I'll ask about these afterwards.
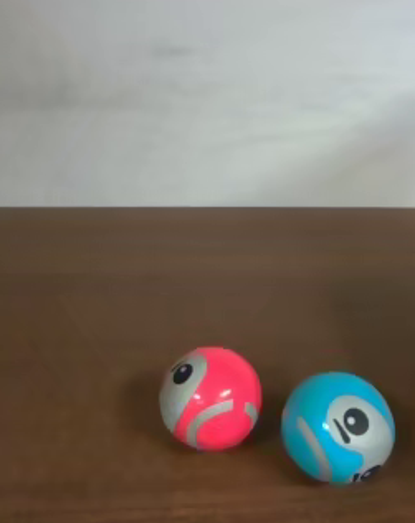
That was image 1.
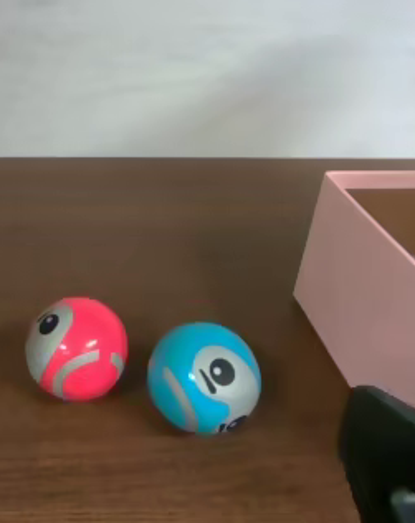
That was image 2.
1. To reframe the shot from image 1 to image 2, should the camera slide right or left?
right
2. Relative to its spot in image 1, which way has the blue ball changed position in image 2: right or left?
left
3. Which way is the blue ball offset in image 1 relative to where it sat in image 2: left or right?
right
